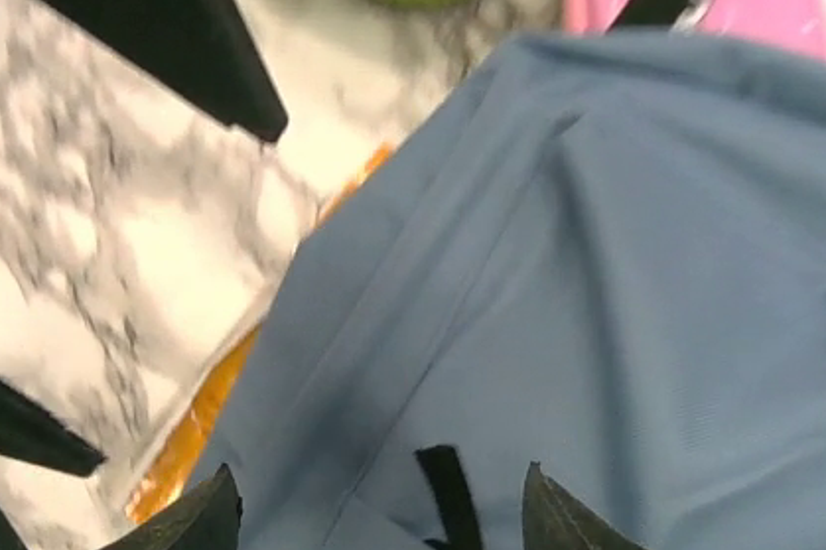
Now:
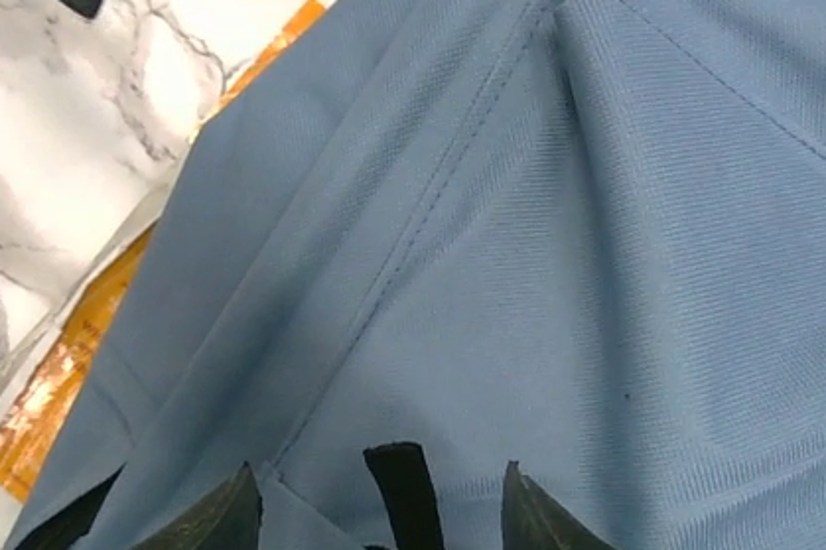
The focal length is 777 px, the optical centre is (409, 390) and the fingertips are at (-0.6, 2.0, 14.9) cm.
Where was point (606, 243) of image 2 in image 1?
[601, 309]
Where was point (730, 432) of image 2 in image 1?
[704, 446]
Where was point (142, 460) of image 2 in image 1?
[252, 486]
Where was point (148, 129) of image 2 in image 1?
[259, 248]
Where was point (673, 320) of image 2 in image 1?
[654, 363]
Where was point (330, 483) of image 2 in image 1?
[398, 495]
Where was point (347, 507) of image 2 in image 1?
[413, 513]
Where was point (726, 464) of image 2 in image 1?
[702, 471]
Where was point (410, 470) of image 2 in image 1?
[450, 468]
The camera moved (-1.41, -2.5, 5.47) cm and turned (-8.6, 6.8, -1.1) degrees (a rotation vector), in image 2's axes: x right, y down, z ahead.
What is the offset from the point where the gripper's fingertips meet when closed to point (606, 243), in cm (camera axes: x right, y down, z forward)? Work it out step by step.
Match in image 1: (601, 309)
Lens distortion: small
Corrected for the turn = (601, 309) rotated by (8.6, -6.8, 1.1) degrees = (512, 194)
Shift in x = 512 - 606 = -94 px
Pixels from centre = 512 - 409 = 103 px
Depth = (focal length × move right - pixels from centre × move ahead) / shift = (777 × (-1.41) - 103 × 5.47) / (-94) = (-1095.57 - 563.41) / (-94) = -1658.98 / (-94) = 17.6 cm
Right of the camera = (x - centre x) × depth / focal length = (606 - 409) × 17.6 / 777 = 4.5 cm
Down from the camera = (y - centre y) × depth / focal length = (243 - 390) × 17.6 / 777 = -3.3 cm
From the fingertips = (right, down, depth) - fingertips = (4.5, -3.3, 17.6) - (-0.6, 2.0, 14.9) = (5.1, -5.3, 2.7) cm
Between the fingers? no
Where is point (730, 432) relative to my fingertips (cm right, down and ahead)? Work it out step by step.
Match in image 1: (704, 446)
Lens distortion: small
Corrected for the turn = (704, 446) rotated by (8.6, -6.8, 1.1) degrees = (602, 334)
Shift in x = 602 - 730 = -128 px
Pixels from centre = 602 - 409 = 193 px
Depth = (focal length × move right - pixels from centre × move ahead) / shift = (777 × (-1.41) - 193 × 5.47) / (-128) = (-1095.57 - 1055.71) / (-128) = -2151.28 / (-128) = 16.8 cm
Right of the camera = (x - centre x) × depth / focal length = (730 - 409) × 16.8 / 777 = 6.9 cm
Down from the camera = (y - centre y) × depth / focal length = (432 - 390) × 16.8 / 777 = 0.9 cm
From the fingertips = (right, down, depth) - fingertips = (6.9, 0.9, 16.8) - (-0.6, 2.0, 14.9) = (7.5, -1.1, 1.9) cm
Between the fingers? no
